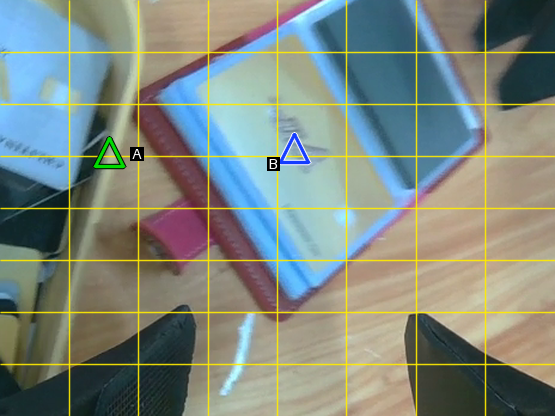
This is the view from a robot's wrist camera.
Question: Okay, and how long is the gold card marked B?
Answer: 8.5 cm

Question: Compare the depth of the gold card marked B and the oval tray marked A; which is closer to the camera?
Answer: the oval tray

